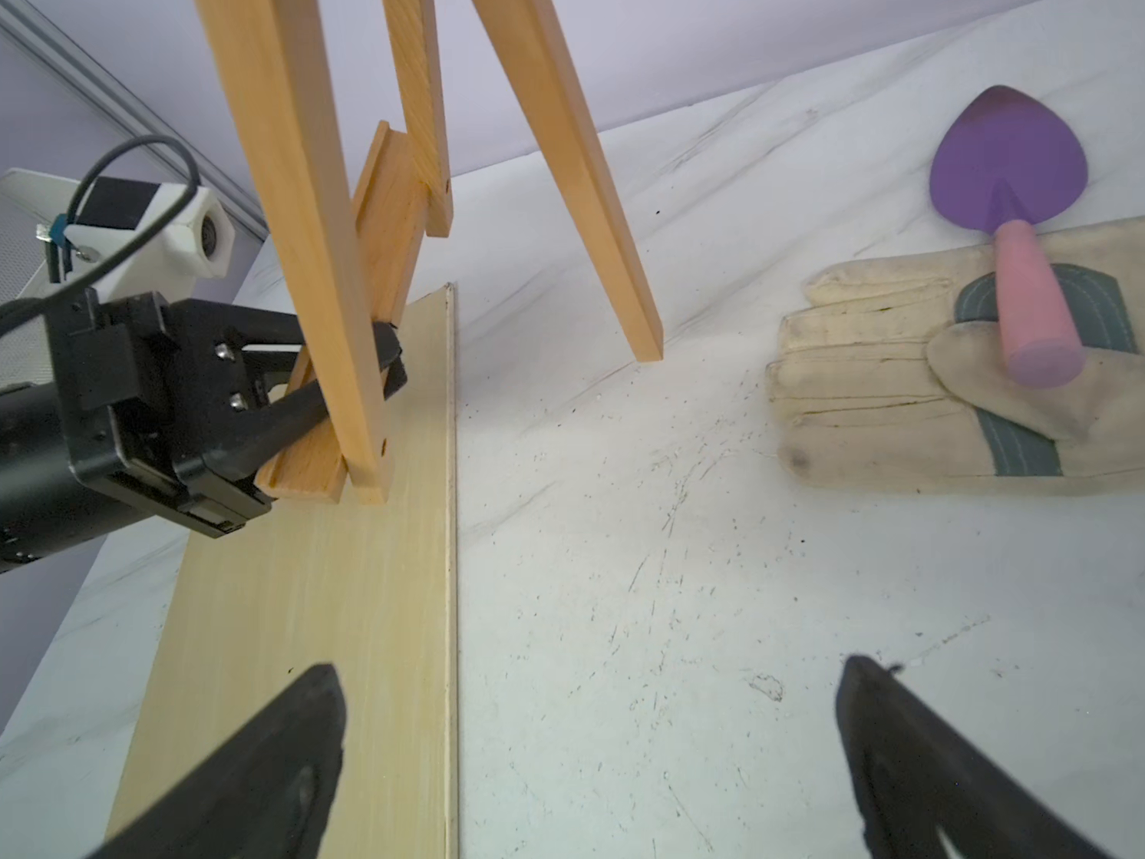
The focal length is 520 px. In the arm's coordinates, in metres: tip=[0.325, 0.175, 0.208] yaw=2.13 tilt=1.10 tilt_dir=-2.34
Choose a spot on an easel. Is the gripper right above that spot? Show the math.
Easel: pixel (348, 249)
Spot straight below the gripper: (759, 737)
Offset right in the image ≈ -0.046 m
Offset up in the image ≈ 0.088 m
Image right, in the arm's axes = (cos(yaw), sin(yaw)) = (cos(2.13), sin(2.13)) = (-0.531, 0.848)
Image up, in the arm's axes = (-sin(yaw), cos(yaw)) = (-0.848, -0.531)
Move = offset right × image right + offset up × image up = -0.046 × (-0.531, 0.848) + 0.088 × (-0.848, -0.531) = (-0.050, -0.086) m
Goal = tip + move = (0.325, 0.175) + (-0.050, -0.086) = (0.275, 0.089) m
Length of the move = √((-0.050)² + (-0.086)²) = 0.099 m
Lined up (within 0.02 m)? 0.099 ≥ 0.02, so no
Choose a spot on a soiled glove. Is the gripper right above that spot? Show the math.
Soiled glove: pixel (895, 399)
Spot straight below the gripper: (759, 737)
Offset right in the image ≈ 0.096 m
Offset up in the image ≈ 0.140 m
Image right, in the arm's axes = (cos(yaw), sin(yaw)) = (cos(2.13), sin(2.13)) = (-0.531, 0.848)
Image up, in the arm's axes = (-sin(yaw), cos(yaw)) = (-0.848, -0.531)
Move = offset right × image right + offset up × image up = 0.096 × (-0.531, 0.848) + 0.140 × (-0.848, -0.531) = (-0.170, 0.007) m
Goal = tip + move = (0.325, 0.175) + (-0.170, 0.007) = (0.155, 0.182) m
Length of the move = √((-0.170)² + 0.007²) = 0.170 m
Lined up (within 0.02 m)? 0.170 ≥ 0.02, so no
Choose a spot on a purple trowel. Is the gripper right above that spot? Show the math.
Purple trowel: pixel (1008, 172)
Spot straight below the gripper: (759, 737)
Offset right in the image ≈ 0.194 m
Offset up in the image ≈ 0.266 m
Image right, in the arm's axes = (cos(yaw), sin(yaw)) = (cos(2.13), sin(2.13)) = (-0.531, 0.848)
Image up, in the arm's axes = (-sin(yaw), cos(yaw)) = (-0.848, -0.531)
Move = offset right × image right + offset up × image up = 0.194 × (-0.531, 0.848) + 0.266 × (-0.848, -0.531) = (-0.329, 0.023) m
Goal = tip + move = (0.325, 0.175) + (-0.329, 0.023) = (-0.004, 0.198) m
Length of the move = √((-0.329)² + 0.023²) = 0.330 m
Lined up (within 0.02 m)? 0.330 ≥ 0.02, so no
